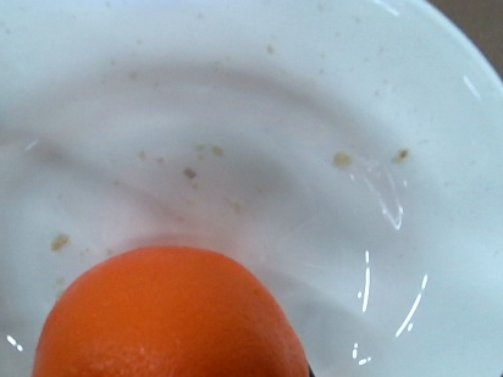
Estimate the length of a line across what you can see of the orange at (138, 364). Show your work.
Physical size ≈ 7.0 cm
Edges: (34, 364), (307, 364)
Size in the image = 307 - 34 = 273 px
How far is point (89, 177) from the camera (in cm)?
15.0
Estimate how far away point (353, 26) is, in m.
0.118
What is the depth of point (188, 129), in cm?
14.5
